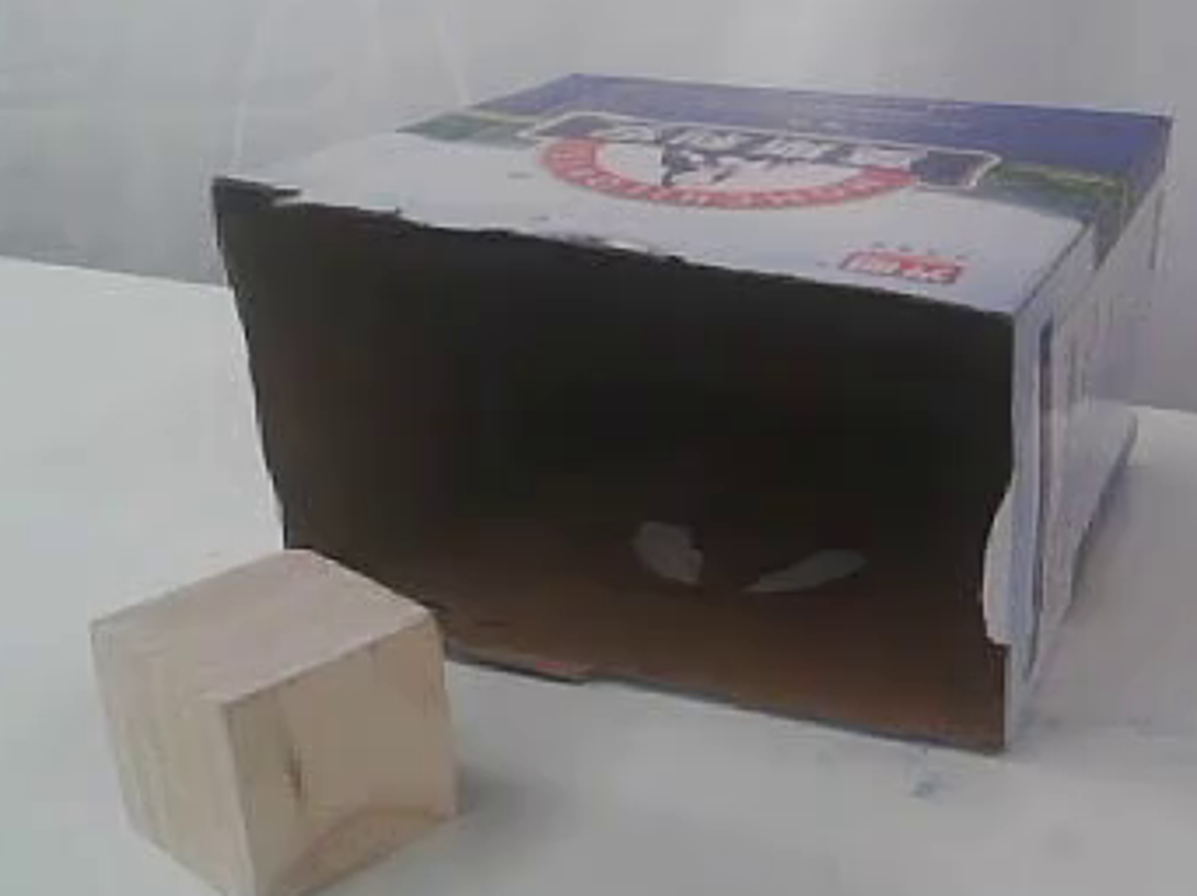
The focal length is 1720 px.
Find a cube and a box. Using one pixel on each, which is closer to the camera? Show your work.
Cube: pixel (274, 729), depth ≈ 40.7 cm
Box: pixel (715, 404), depth ≈ 69.4 cm
Compare the depths: 40.7 < 69.4
Closer to the camera: cube
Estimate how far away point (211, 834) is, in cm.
42.6
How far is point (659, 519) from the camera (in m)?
0.620
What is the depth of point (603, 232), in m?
0.474
